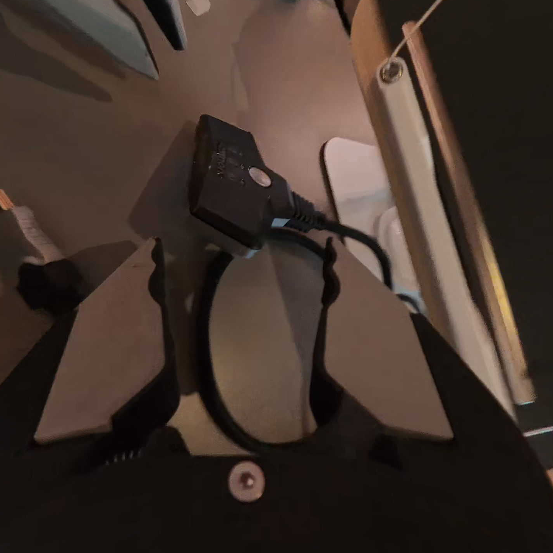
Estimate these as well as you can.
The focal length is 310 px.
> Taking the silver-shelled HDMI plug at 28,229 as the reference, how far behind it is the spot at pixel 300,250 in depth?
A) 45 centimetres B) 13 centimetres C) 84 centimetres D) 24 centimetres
B) 13 centimetres
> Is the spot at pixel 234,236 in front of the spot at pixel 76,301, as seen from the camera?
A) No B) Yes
A) No
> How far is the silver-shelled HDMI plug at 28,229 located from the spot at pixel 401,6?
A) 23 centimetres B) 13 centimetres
A) 23 centimetres
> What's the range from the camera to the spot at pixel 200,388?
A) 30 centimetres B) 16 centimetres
B) 16 centimetres
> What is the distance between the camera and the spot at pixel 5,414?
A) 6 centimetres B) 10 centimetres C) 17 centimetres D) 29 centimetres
A) 6 centimetres
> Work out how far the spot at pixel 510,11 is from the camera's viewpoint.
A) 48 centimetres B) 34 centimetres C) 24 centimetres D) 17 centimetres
D) 17 centimetres
